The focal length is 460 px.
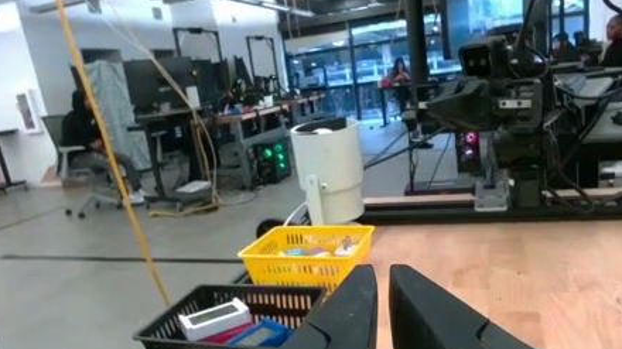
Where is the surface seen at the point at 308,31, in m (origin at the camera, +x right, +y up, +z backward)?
(-0.012, 1.438, -4.728)

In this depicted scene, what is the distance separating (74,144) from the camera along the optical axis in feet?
13.56

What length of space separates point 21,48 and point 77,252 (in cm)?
275.3

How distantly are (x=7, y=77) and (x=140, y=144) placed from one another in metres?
2.04

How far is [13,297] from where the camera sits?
103.01 inches

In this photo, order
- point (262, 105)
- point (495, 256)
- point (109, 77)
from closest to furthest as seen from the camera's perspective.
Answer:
point (495, 256) → point (109, 77) → point (262, 105)

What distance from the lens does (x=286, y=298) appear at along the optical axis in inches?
18.40

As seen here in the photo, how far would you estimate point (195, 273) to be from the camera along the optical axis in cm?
252.5

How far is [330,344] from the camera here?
0.07 meters

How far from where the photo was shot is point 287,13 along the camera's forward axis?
185.82 inches

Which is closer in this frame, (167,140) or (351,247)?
(351,247)

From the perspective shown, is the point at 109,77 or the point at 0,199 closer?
the point at 109,77

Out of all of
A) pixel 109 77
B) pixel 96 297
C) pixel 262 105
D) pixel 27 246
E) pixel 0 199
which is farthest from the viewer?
pixel 0 199

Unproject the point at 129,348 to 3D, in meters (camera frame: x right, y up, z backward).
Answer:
(-0.757, -0.728, -1.911)

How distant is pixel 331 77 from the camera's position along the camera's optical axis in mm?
4625

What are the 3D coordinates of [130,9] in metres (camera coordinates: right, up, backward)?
(-1.777, 1.634, -4.724)

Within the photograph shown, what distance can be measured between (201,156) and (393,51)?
80.68 inches

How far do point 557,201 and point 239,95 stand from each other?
12.362 feet

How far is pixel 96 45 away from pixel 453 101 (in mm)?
4872

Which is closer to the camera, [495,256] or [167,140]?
[495,256]

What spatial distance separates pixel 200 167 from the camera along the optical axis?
4.09 m

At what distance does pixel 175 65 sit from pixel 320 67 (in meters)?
1.40

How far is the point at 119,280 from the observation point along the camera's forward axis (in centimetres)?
266.8
